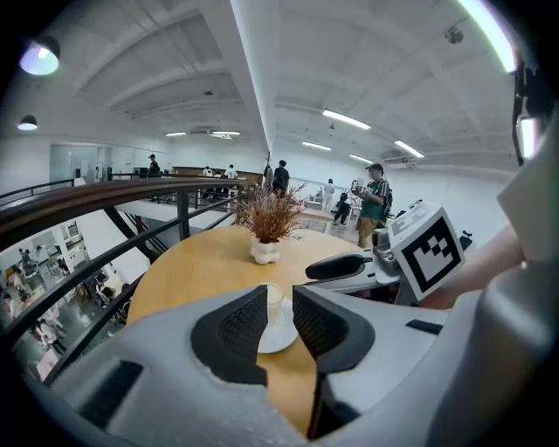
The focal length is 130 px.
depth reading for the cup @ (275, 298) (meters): 0.21
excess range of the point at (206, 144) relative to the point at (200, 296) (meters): 4.65
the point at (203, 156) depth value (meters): 5.03
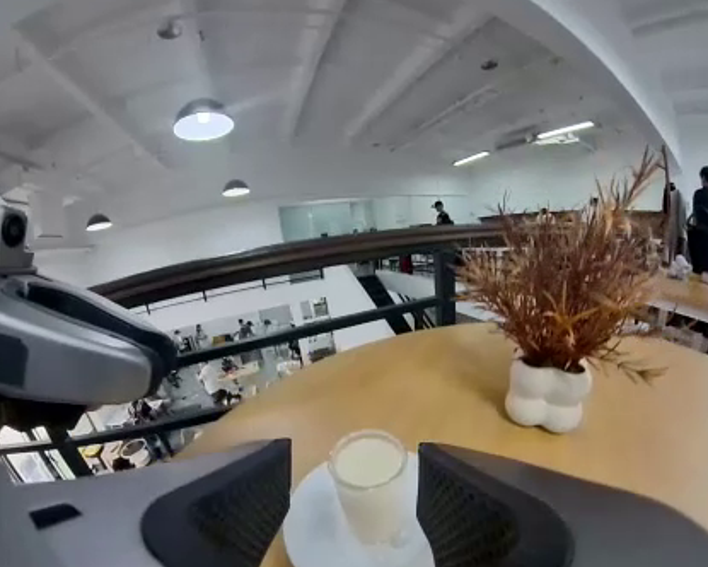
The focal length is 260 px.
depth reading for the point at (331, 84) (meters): 3.72
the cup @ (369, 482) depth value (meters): 0.13
